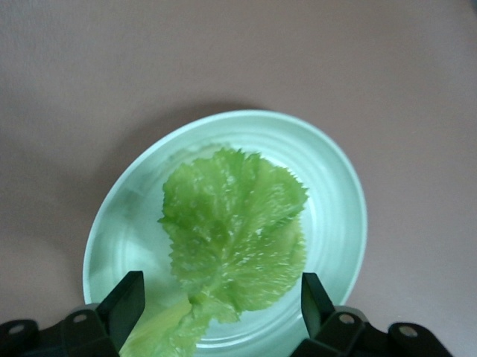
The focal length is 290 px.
1. Verify: TCP axis passes within 1 inch of the green plate seen at (128, 241). Reply YES or NO.
NO
